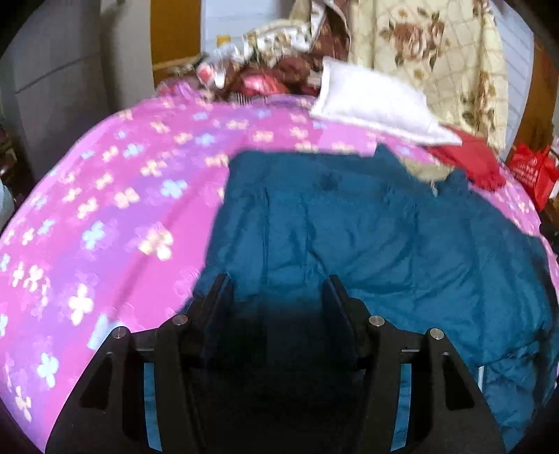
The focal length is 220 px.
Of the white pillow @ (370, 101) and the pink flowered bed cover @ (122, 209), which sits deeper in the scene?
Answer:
The white pillow.
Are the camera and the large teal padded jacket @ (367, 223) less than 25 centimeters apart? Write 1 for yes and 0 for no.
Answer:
1
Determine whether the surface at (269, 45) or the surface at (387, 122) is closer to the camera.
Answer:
The surface at (387, 122).
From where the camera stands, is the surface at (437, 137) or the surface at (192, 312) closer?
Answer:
The surface at (192, 312).
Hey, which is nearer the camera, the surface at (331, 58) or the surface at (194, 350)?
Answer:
The surface at (194, 350).
